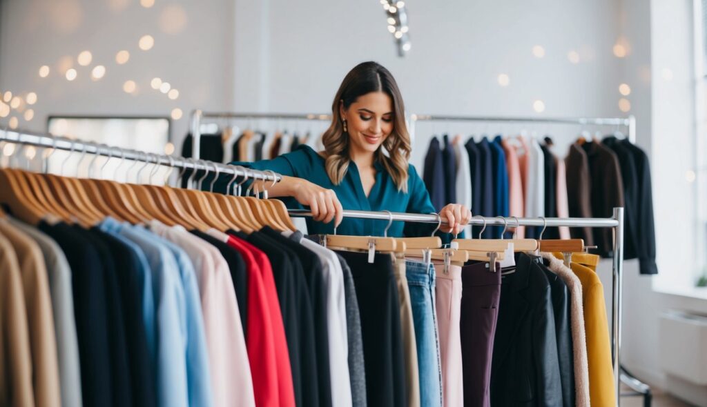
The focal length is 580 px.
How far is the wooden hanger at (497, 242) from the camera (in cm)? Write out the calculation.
Edges: (456, 240), (538, 244)
Physical span ≈ 21.5 cm
Span in pixels = √((538 − 456)² + (244 − 240)²) = 82 px
Depth = focal length × physical span ÷ span in pixels = 580 × 21.5 ÷ 82 = 152.1 cm
